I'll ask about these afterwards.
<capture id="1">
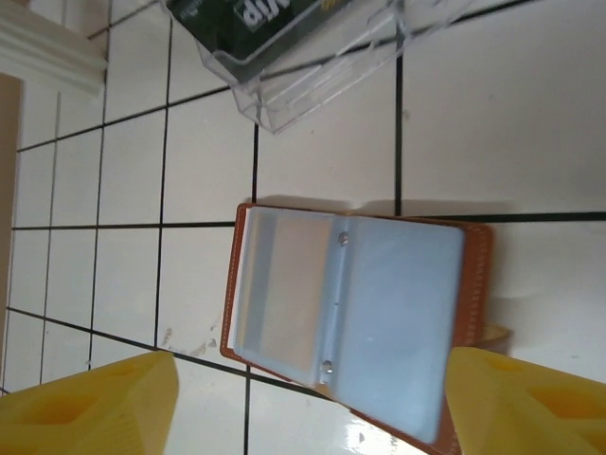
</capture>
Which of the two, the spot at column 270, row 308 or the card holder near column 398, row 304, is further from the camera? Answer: spot at column 270, row 308
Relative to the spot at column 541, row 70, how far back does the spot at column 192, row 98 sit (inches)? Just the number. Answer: 5.2
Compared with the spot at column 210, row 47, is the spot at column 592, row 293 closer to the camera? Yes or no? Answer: yes
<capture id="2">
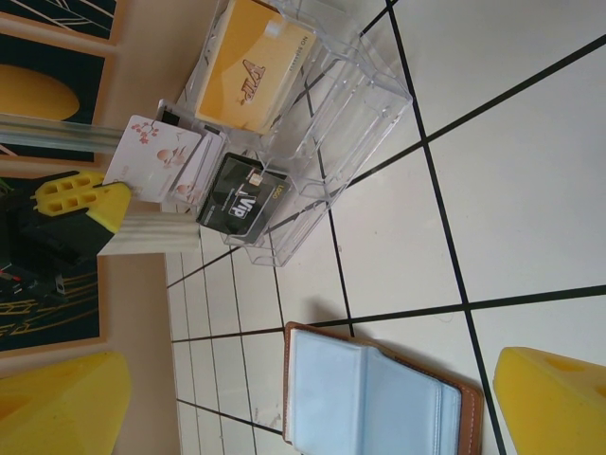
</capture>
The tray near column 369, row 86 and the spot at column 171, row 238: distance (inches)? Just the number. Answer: 14.9
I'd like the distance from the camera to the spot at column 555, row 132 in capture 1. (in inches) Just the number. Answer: 6.3
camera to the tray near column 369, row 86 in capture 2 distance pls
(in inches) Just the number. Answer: 10.0
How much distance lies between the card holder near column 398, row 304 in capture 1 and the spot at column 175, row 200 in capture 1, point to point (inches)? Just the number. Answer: 7.8
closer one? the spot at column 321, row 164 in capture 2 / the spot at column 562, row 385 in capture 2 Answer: spot at column 562, row 385 in capture 2
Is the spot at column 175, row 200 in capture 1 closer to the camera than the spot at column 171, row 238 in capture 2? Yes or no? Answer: yes
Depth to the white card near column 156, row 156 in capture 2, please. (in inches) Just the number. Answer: 11.8
